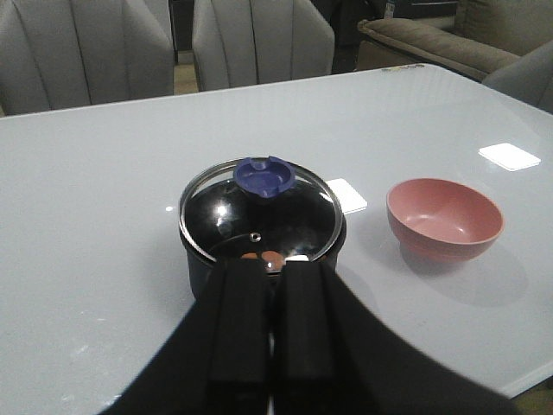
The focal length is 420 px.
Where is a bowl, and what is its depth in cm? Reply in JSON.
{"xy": [444, 220], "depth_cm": 55.5}
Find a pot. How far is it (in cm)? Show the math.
Pixel: (270, 201)
Opposite edges: (181, 234), (340, 206)
Size in the image = sqrt((340 - 181)^2 + (234 - 206)^2) = 161 px
True size ≈ 16.5 cm
Depth = focal length * true size / size in the image = 420 * 16.5 / 161 = 43.0 cm
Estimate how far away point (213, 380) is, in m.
0.07
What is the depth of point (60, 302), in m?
0.45
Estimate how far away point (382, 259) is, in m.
0.52
